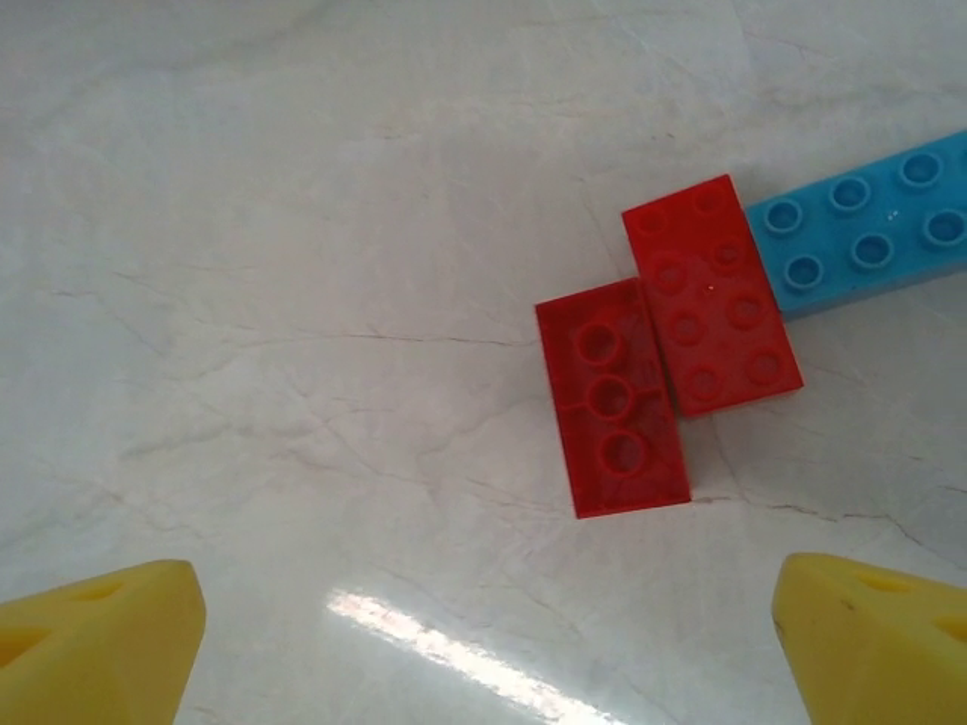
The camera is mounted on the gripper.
Query: If the photo is flipped horizontally, on which side of the red brick at [710, 295] would the blue brick at [861, 225] appear: left or right?
Result: left
Query: From the camera's spot, on which side of the blue brick at [861, 225] should I tell someone to look for the red brick at [710, 295], left or right?
Result: left
